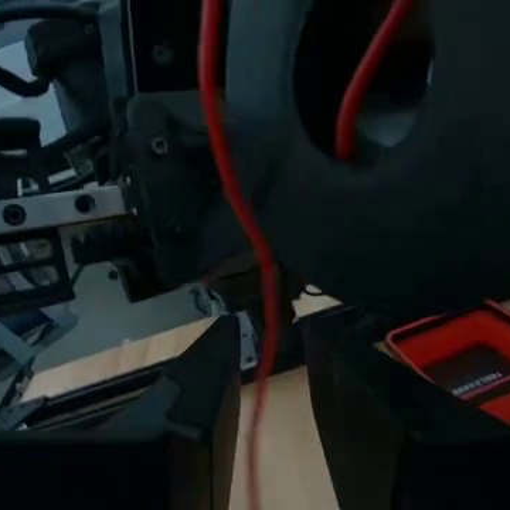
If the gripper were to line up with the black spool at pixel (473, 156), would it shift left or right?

right

